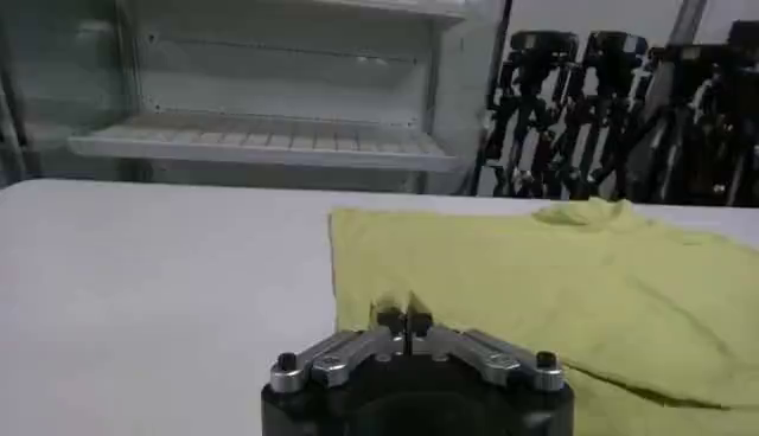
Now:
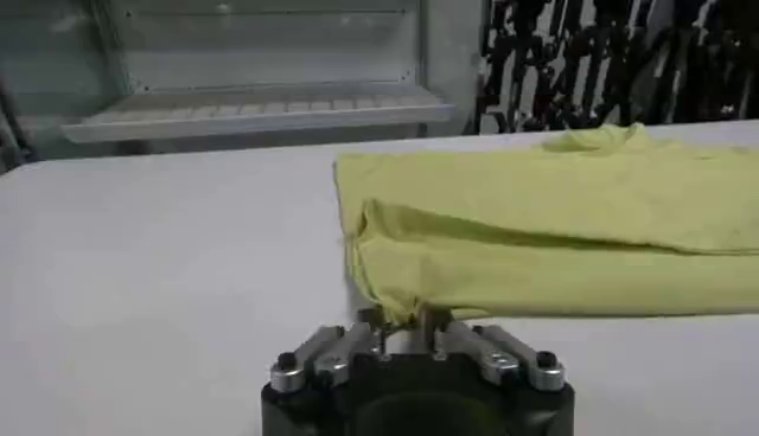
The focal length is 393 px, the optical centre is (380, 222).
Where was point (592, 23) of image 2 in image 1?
[594, 93]
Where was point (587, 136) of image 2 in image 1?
[578, 209]
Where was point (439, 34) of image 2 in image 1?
[447, 88]
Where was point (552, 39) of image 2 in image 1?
[554, 105]
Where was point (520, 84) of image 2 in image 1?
[521, 143]
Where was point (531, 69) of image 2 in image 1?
[533, 130]
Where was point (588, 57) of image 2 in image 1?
[589, 124]
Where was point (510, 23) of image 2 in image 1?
[516, 84]
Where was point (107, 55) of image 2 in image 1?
[124, 72]
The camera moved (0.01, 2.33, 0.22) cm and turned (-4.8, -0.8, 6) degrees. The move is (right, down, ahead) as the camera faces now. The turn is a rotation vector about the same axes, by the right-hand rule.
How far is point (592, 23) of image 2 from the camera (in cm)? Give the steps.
Same point in image 1: (594, 93)
Lens distortion: small
Corrected for the turn = (594, 93) rotated by (4.8, 0.8, -6) degrees = (592, 31)
Parallax in y = 31 − 23 = 8 px, too small to triangulate
Estimated depth ≈ 116.0 cm
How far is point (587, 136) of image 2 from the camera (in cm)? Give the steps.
Same point in image 1: (578, 209)
Lens distortion: small
Corrected for the turn = (578, 209) rotated by (4.8, 0.8, -6) degrees = (582, 154)
Parallax in y = 154 − 136 = 18 px
Pixels from centre = 154 − 222 = -68 px
Depth = (focal length × move down − pixels from centre × move ahead) ÷ parallax = (393 × 2.33 − (-68) × 0.22) ÷ 18 = (915.69 − (-14.96)) ÷ 18 = 930.65 ÷ 18 = 51.7 cm
